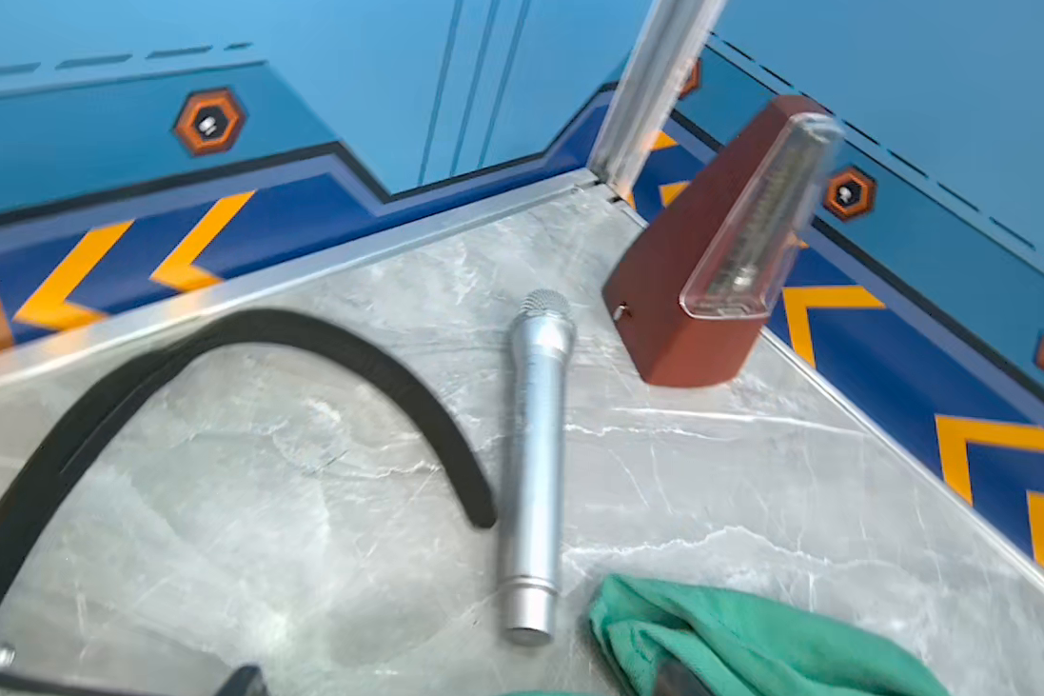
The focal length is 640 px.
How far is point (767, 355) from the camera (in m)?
0.571
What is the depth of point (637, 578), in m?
0.379
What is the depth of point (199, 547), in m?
0.342
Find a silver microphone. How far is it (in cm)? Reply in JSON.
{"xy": [542, 332], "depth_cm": 45.2}
